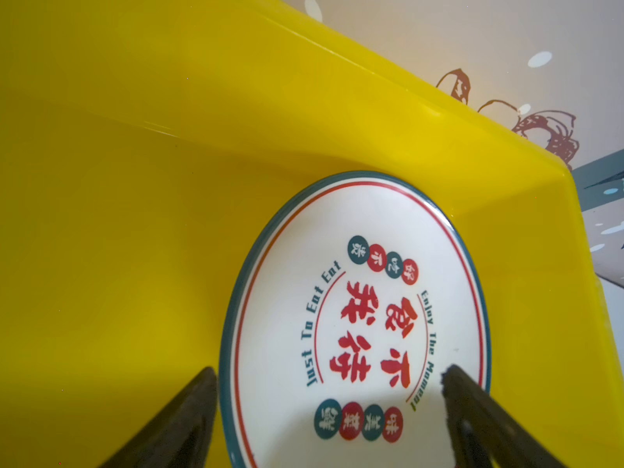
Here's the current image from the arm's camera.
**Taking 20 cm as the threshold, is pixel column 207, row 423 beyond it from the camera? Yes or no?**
no

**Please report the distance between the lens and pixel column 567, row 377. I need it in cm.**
It's 16 cm away.

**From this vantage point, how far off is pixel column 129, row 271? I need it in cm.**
The camera is 14 cm from pixel column 129, row 271.

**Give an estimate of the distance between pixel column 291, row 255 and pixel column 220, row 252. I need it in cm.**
It's about 5 cm.

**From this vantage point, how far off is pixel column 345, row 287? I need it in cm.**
It's 16 cm away.

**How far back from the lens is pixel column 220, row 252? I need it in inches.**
About 6 in.

